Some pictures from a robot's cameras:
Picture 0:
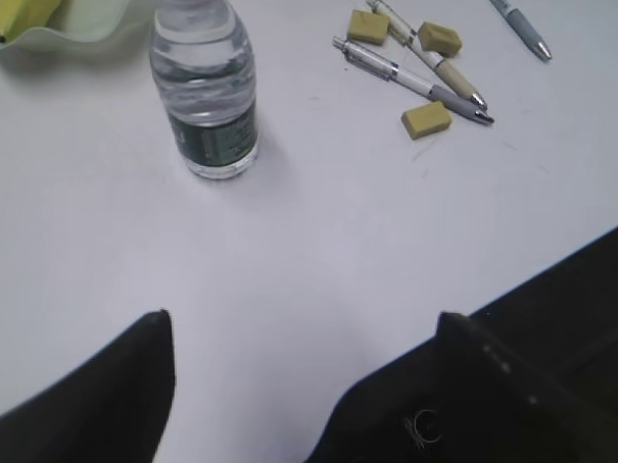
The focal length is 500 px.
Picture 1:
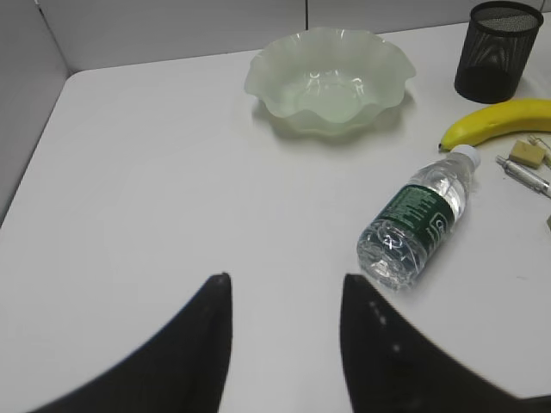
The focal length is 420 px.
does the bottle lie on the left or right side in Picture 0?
Left

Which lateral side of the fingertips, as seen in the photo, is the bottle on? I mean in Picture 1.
Right

